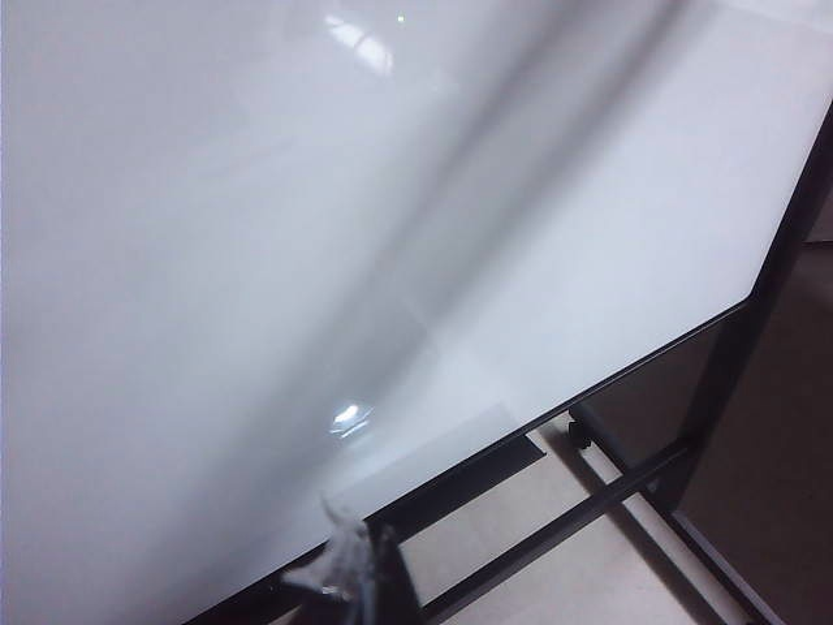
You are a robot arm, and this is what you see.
Which side of the fingers is the whiteboard at (326, 241) on, and how far over? (Unit: mm) Use a full sentence.
The lateral offset of the whiteboard at (326, 241) from the gripper fingertips is 49 millimetres left.

For this image, determine the depth of the whiteboard at (326, 241). (Unit: mm) Use a full sentence.
The whiteboard at (326, 241) appears at a camera distance of 326 millimetres.

